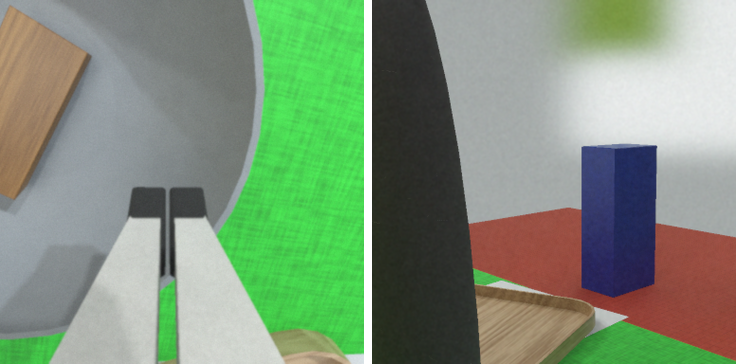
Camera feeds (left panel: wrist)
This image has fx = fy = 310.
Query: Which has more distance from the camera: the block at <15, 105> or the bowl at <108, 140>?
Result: the bowl
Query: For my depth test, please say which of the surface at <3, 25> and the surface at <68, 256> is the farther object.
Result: the surface at <68, 256>
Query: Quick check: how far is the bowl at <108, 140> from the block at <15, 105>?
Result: 45 mm
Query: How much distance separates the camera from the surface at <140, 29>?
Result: 135 mm
